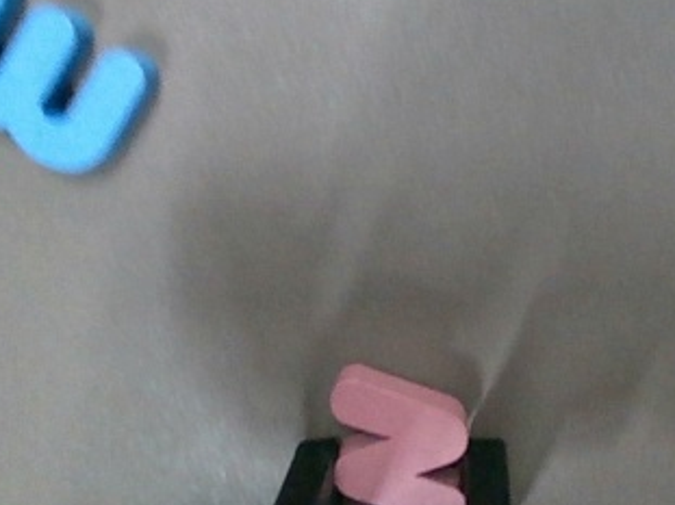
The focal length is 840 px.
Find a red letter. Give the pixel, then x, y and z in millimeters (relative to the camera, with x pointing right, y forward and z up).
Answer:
(396, 438), at (11, 152, -33)

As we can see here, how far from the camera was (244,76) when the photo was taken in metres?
0.151

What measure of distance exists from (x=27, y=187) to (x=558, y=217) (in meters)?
0.097

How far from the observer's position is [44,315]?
6.55 inches

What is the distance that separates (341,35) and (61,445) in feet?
0.310

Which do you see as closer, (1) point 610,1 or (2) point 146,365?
(1) point 610,1

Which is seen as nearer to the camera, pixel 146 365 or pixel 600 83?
pixel 600 83

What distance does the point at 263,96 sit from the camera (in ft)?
0.497

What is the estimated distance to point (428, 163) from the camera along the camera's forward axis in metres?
0.150

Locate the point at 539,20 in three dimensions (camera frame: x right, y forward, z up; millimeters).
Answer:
(35, 142, 41)

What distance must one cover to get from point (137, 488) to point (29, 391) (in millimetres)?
28

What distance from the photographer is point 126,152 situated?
0.157 meters

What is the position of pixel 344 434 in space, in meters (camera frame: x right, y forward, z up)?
(0.002, 0.163, -0.034)

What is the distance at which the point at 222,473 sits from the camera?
0.554 ft

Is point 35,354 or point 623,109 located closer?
point 623,109

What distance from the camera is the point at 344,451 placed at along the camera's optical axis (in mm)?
158

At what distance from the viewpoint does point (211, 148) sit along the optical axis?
0.155 meters

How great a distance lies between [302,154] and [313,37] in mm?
21
